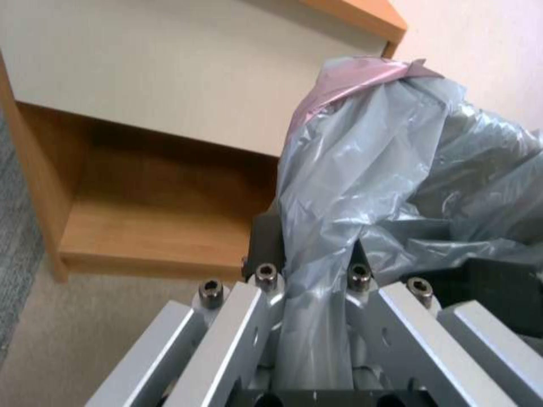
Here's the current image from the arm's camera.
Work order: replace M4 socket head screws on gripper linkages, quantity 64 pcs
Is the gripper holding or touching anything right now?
Yes, crumpled translucent grey plastic is between its fingers.
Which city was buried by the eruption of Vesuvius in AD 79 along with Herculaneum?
Pompeii
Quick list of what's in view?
I can see a wooden cabinet with a pale front, a crumpled translucent plastic bag with a pink edge, the metal gripper, and the floor.
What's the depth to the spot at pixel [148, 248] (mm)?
477
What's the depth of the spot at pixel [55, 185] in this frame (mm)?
391
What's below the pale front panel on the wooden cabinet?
An open, empty-looking wooden compartment is below the pale panel.
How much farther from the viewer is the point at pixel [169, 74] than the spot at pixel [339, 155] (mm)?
173
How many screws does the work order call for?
64 pcs
